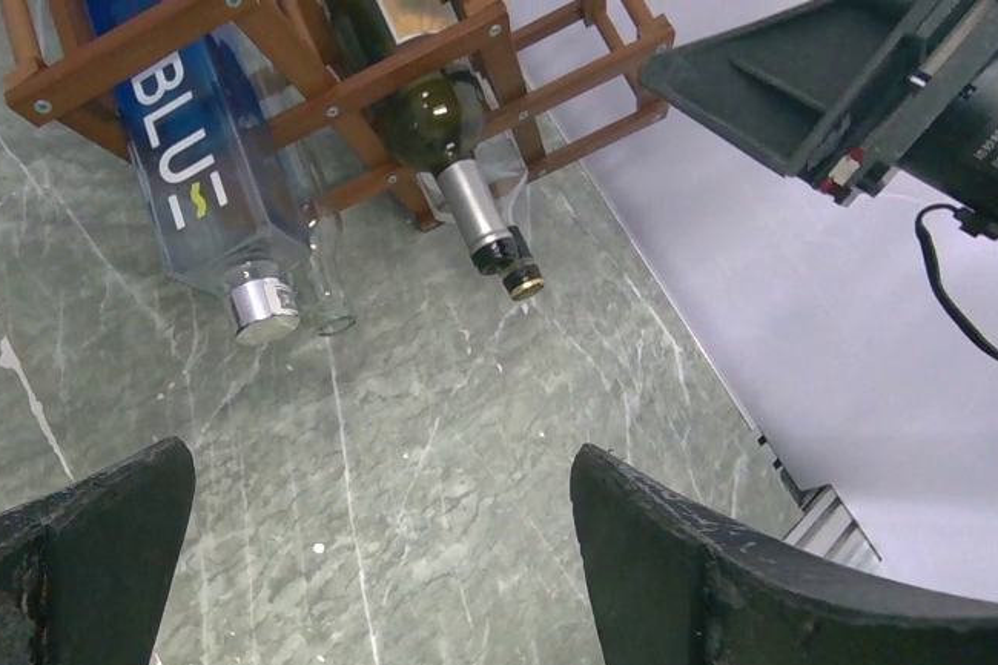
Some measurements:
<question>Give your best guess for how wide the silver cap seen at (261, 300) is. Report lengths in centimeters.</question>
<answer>3.1 centimeters</answer>
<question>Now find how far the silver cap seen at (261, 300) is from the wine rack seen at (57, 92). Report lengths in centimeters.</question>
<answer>13.4 centimeters</answer>
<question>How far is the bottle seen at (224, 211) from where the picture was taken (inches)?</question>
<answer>12.4 inches</answer>
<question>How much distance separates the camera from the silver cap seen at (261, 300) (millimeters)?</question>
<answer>320 millimeters</answer>
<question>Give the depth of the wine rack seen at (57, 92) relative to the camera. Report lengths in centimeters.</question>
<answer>30.6 centimeters</answer>
